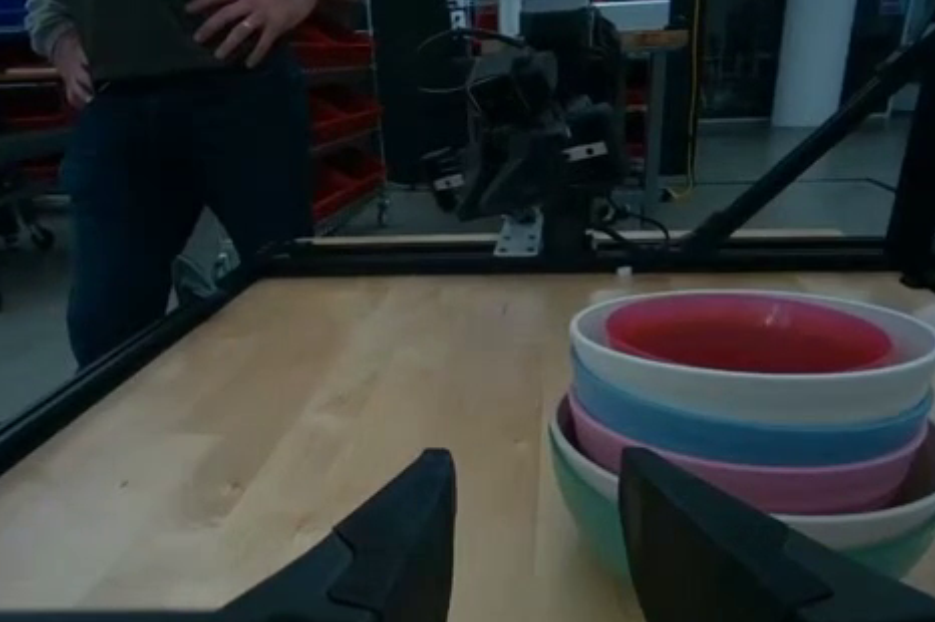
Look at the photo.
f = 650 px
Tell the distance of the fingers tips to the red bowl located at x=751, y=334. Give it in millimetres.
approx. 255 millimetres
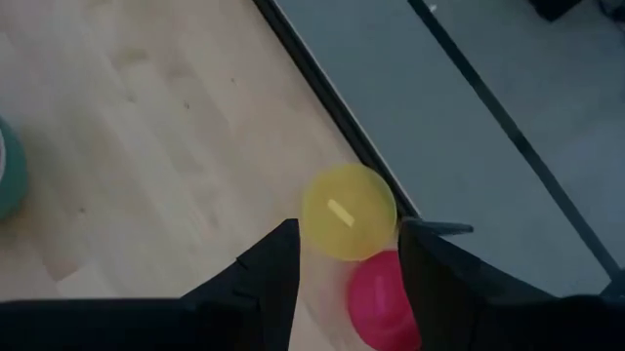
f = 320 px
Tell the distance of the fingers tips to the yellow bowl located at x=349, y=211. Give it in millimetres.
approx. 319 millimetres
